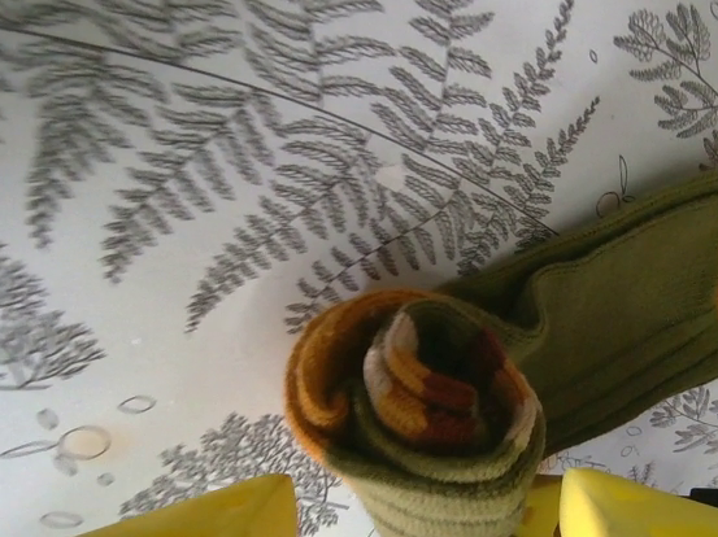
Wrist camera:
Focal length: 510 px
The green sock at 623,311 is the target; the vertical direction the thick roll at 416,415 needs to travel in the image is up.
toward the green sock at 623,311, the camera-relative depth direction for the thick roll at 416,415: farther
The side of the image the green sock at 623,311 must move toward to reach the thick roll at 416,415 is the left.
